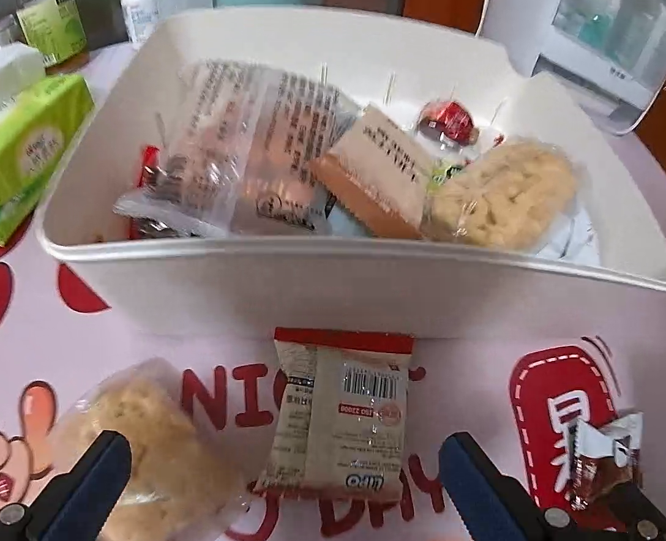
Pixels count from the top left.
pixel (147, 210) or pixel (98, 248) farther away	pixel (147, 210)
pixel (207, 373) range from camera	6.8 inches
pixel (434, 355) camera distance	7.8 inches
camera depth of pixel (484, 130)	13.1 inches
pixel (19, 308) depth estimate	6.9 inches
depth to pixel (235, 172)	6.3 inches
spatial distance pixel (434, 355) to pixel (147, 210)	6.4 inches
